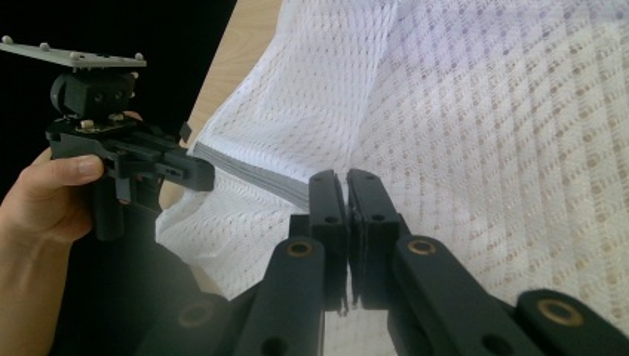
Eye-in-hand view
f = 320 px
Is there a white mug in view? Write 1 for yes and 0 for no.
0
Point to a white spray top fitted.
Not in frame
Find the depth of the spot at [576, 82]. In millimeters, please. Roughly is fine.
107
